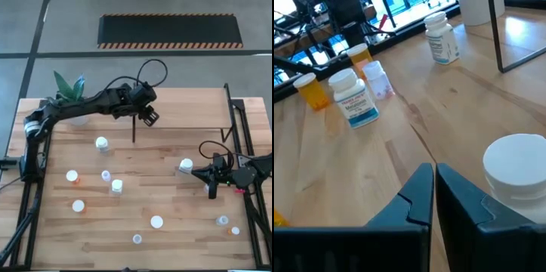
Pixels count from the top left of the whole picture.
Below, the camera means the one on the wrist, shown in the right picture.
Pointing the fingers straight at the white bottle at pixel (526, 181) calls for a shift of 4 cm to the right and 0 cm down.
